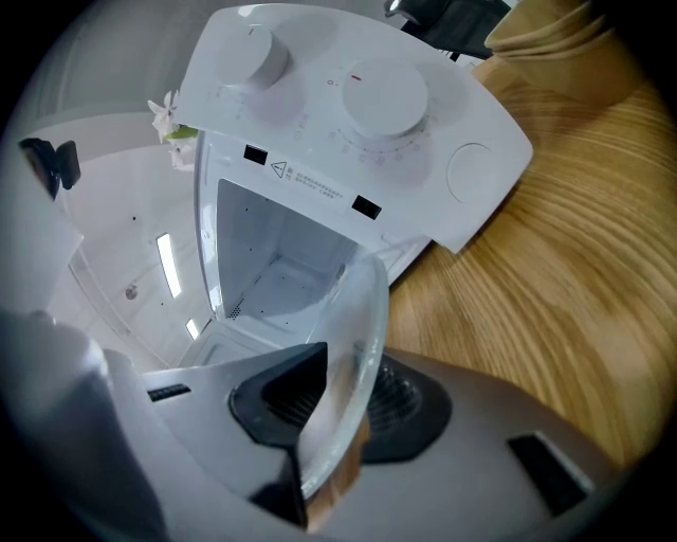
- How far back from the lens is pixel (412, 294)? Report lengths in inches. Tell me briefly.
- Relative to the camera, pixel (412, 294) sits at a depth of 6.0 in.
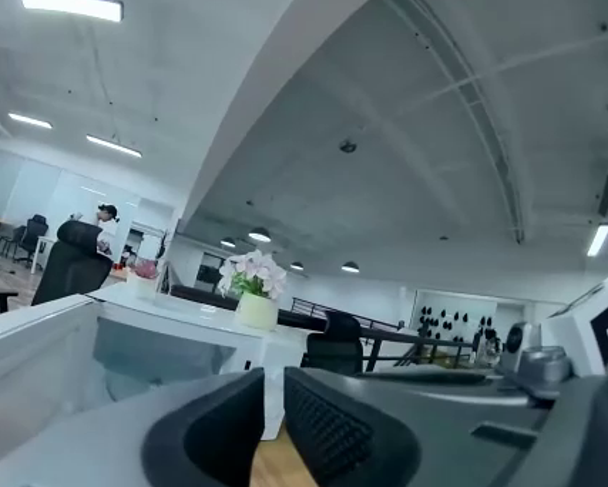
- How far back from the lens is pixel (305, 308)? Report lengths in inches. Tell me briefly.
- Relative to the camera, pixel (305, 308) sits at a depth of 242.7 in.
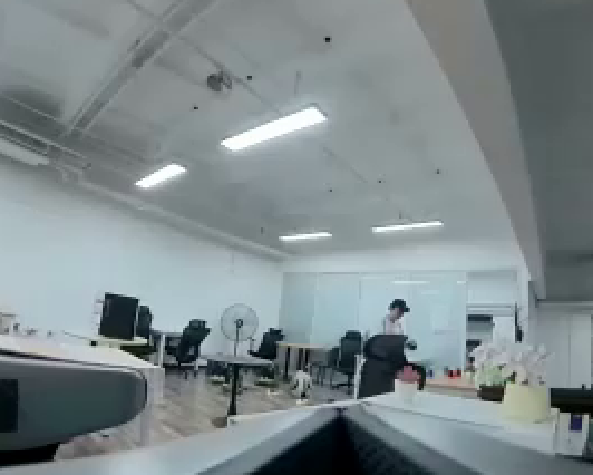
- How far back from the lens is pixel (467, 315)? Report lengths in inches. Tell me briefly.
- Relative to the camera, pixel (467, 315) sits at a depth of 177.2 in.
